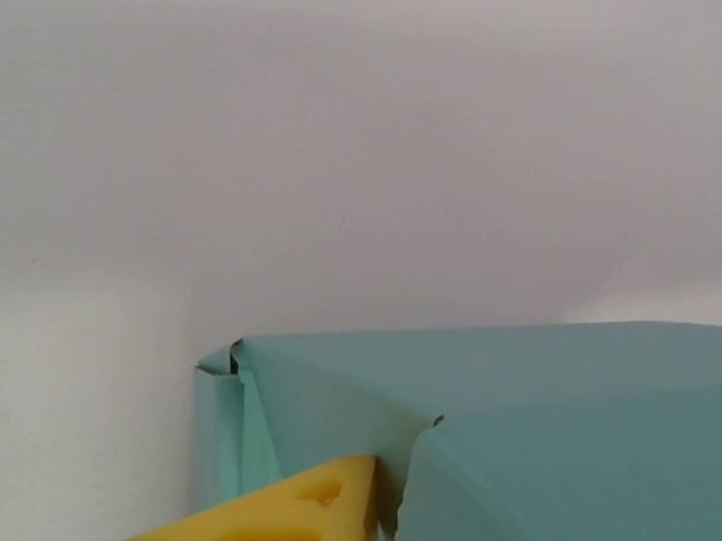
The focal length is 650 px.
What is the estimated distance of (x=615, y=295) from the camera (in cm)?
28.4

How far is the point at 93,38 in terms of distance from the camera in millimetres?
234

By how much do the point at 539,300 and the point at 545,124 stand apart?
84 mm

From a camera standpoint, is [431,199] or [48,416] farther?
[431,199]

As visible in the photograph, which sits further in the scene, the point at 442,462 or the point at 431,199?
the point at 431,199

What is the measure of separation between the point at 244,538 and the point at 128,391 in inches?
5.91

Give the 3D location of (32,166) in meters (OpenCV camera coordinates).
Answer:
(-0.107, -0.034, 0.217)

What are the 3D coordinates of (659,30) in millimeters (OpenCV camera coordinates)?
(163, -130, 336)

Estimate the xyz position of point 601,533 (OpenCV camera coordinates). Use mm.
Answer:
(24, 26, 63)

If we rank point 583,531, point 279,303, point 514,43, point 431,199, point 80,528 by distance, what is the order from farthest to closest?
point 514,43 > point 431,199 > point 279,303 > point 80,528 > point 583,531

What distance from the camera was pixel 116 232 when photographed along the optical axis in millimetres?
221

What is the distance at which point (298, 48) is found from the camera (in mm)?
260

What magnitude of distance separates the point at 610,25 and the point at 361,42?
14.3 centimetres

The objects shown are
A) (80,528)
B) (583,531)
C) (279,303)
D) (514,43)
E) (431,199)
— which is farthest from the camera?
(514,43)

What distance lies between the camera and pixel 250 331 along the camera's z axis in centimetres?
22.8

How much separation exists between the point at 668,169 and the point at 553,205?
0.253 feet

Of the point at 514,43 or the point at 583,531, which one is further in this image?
the point at 514,43

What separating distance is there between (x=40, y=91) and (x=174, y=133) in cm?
4.5

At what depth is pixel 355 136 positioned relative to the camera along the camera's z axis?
259 mm

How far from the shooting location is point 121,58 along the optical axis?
235 millimetres

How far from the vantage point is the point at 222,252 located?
0.759 ft

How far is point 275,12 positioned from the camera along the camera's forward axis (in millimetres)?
260

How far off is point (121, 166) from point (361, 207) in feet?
0.285
